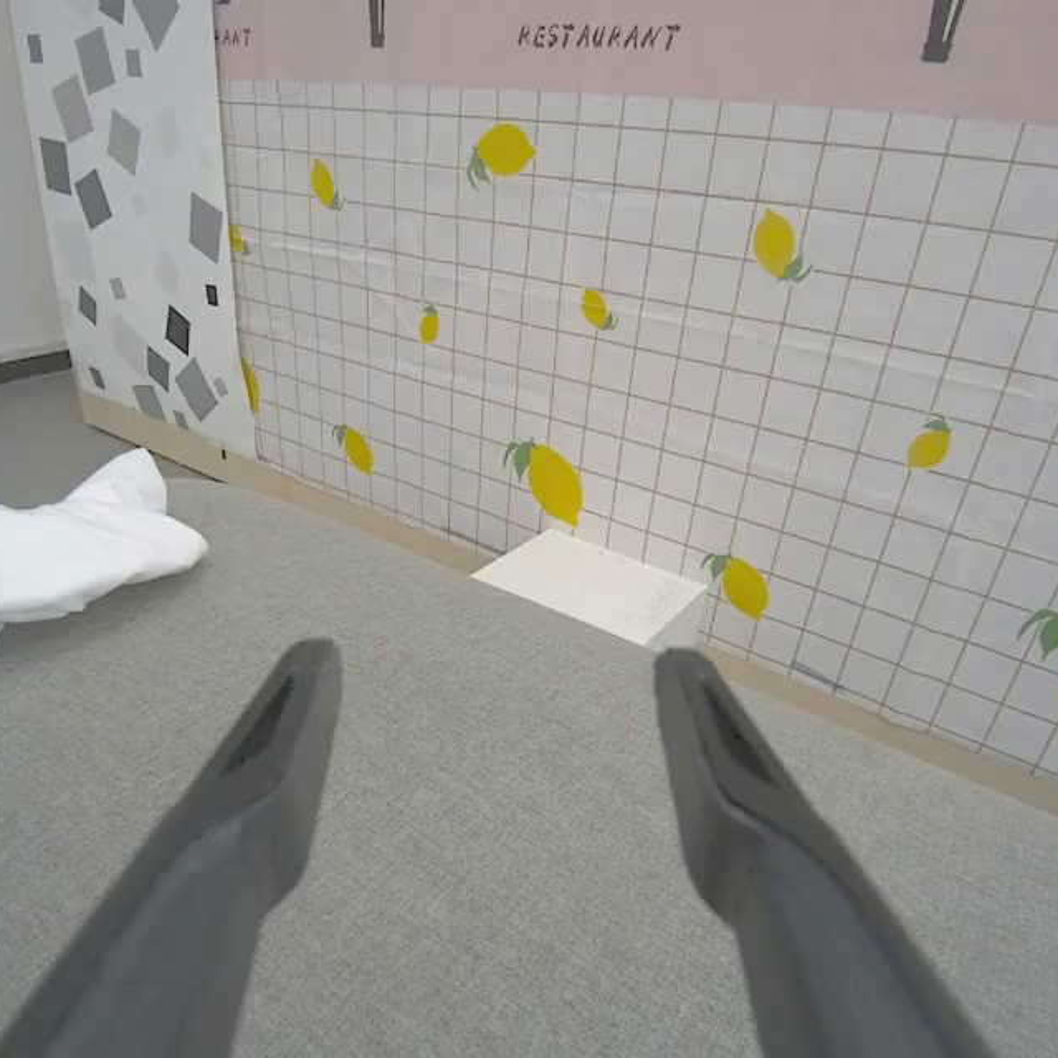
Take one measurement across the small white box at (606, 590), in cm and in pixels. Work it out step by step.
Actual size ≈ 24.5 cm
Edges: (505, 554), (701, 624)
Size in the image = √((701 - 505)² + (624 - 554)²) = 208 px
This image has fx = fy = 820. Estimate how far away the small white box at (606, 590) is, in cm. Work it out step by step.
Depth = focal length × actual size / size in the image = 820 × 24.5 / 208 = 96.6 cm
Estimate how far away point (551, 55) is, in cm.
82.4
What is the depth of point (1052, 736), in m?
0.773
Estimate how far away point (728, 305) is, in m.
0.812
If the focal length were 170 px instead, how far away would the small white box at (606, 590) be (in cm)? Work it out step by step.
Depth = focal length × actual size / size in the image = 170 × 24.5 / 208 = 20.0 cm
